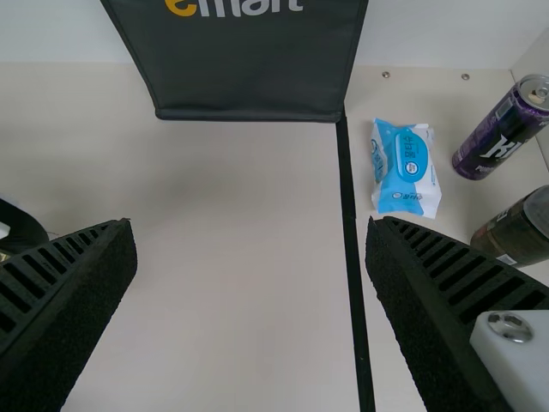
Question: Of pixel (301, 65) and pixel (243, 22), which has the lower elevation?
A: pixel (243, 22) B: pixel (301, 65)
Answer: B

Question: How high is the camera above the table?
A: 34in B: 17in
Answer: B

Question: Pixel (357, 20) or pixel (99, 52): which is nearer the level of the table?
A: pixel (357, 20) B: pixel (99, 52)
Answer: B

